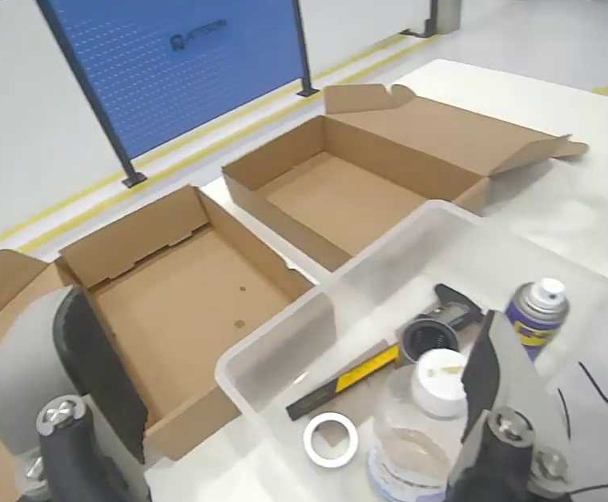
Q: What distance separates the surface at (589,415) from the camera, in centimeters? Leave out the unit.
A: 98.2
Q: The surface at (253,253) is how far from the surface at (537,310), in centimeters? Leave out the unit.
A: 32.7
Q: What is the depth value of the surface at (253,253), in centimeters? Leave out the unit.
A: 50.8
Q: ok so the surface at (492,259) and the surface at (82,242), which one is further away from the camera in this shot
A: surface at (82,242)
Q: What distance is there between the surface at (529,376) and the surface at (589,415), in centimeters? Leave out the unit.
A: 120.5
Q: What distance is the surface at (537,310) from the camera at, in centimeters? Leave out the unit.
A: 30.3
